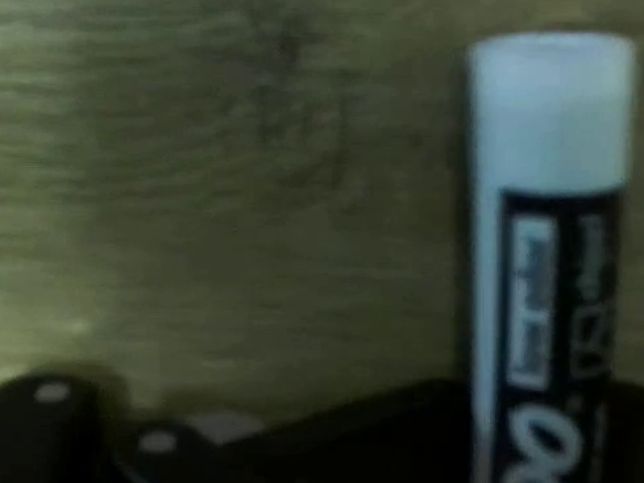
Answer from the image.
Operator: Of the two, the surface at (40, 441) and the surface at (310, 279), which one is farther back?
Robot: surface at (310, 279)
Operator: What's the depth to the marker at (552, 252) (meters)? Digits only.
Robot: 0.120
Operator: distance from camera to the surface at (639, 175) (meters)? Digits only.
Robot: 0.133
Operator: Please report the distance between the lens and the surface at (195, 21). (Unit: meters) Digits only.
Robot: 0.125
